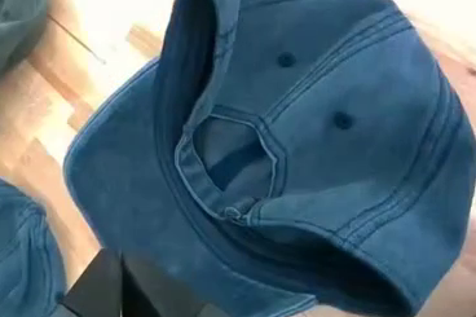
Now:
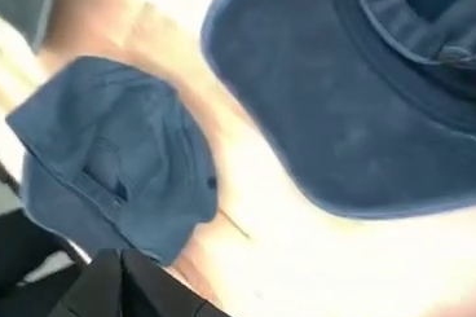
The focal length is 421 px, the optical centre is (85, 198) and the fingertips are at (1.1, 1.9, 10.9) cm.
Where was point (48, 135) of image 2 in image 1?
out of view
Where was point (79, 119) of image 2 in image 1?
out of view
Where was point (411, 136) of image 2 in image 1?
[207, 273]
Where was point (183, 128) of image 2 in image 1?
[44, 244]
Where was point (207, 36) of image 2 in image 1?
[69, 170]
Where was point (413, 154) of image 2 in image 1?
[208, 286]
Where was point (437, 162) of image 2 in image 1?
[223, 294]
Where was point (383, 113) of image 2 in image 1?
[190, 252]
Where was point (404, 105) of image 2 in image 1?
[203, 248]
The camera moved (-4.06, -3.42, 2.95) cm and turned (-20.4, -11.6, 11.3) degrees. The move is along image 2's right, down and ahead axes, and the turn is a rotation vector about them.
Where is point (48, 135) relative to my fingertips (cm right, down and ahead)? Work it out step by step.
In image 1: out of view, so can't triangulate
Depth ≈ 35.7 cm
Right of the camera = (x − centre x) × depth ÷ focal length = (48 − 85) × 35.7 ÷ 421 = -3.1 cm
Down from the camera = (y − centre y) × depth ÷ focal length = (135 − 198) × 35.7 ÷ 421 = -5.3 cm
From the fingertips = (right, down, depth) − fingertips = (-3.1, -5.3, 35.7) − (1.1, 1.9, 10.9) = (-4.2, -7.2, 24.8) cm
Between the fingers? no
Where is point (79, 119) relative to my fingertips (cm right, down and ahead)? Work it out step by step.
In image 1: out of view, so can't triangulate
Depth ≈ 36.4 cm
Right of the camera = (x − centre x) × depth ÷ focal length = (79 − 85) × 36.4 ÷ 421 = -0.5 cm
Down from the camera = (y − centre y) × depth ÷ focal length = (119 − 198) × 36.4 ÷ 421 = -6.8 cm
From the fingertips = (right, down, depth) − fingertips = (-0.5, -6.8, 36.4) − (1.1, 1.9, 10.9) = (-1.6, -8.7, 25.5) cm
Between the fingers? no
